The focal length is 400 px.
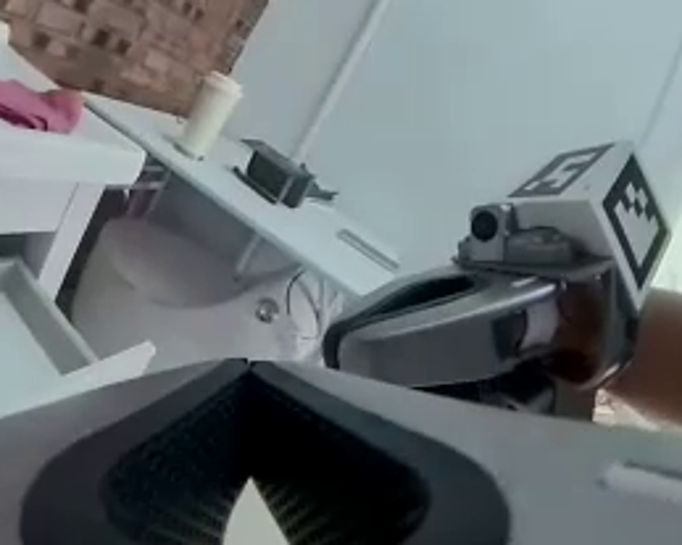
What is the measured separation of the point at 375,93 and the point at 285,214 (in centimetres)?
65.9

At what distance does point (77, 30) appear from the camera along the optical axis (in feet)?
2.21

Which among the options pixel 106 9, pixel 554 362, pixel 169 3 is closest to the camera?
pixel 554 362

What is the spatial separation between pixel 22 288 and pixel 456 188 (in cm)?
118.7

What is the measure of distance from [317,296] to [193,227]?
2.118 feet

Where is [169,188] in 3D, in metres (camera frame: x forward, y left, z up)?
(1.301, 0.604, 0.284)

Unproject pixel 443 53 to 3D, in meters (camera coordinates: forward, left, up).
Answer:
(1.198, -0.371, 0.694)

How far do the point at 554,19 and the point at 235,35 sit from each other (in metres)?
1.12

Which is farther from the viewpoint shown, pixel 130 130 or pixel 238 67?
pixel 238 67

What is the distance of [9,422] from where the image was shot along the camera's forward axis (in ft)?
0.23

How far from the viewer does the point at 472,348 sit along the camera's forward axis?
7.13 inches

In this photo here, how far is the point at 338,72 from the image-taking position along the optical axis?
1.25m

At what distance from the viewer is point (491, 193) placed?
1252mm

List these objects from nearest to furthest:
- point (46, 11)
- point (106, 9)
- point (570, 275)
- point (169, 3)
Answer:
point (570, 275) < point (46, 11) < point (106, 9) < point (169, 3)

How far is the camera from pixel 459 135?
1.24 m

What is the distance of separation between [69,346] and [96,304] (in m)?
0.56

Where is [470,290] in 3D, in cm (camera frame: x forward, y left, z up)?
(20.3, -6.3, -1.0)

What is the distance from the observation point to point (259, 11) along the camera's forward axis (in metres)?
1.26

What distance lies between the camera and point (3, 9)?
0.48 m

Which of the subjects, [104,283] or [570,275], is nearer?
[570,275]

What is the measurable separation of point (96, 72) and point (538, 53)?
1364 mm

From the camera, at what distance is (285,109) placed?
1315 millimetres

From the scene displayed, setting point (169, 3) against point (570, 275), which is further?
point (169, 3)
